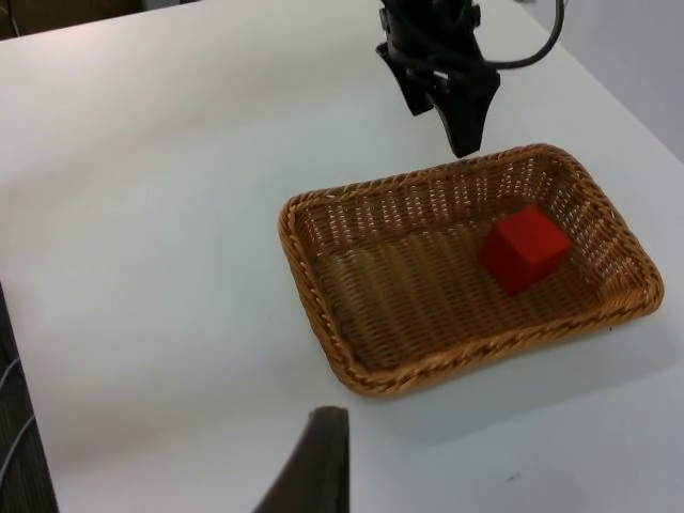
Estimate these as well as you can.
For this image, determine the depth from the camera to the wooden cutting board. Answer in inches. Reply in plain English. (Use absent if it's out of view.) absent
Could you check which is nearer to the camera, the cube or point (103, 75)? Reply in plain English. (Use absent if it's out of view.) The cube, by the look of it.
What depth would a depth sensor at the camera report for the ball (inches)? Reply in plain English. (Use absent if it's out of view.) absent
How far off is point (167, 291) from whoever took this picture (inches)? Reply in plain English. Maybe 22.3 in.
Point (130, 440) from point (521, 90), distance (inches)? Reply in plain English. Somewhere around 22.8 in.
